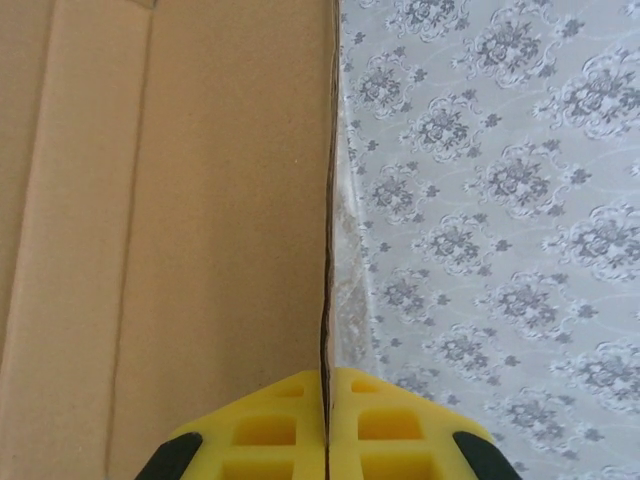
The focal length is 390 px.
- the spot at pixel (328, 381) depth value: 3 in
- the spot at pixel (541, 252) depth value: 14 in
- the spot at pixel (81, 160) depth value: 9 in
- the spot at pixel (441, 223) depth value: 16 in
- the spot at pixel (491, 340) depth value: 15 in
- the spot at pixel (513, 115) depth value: 13 in
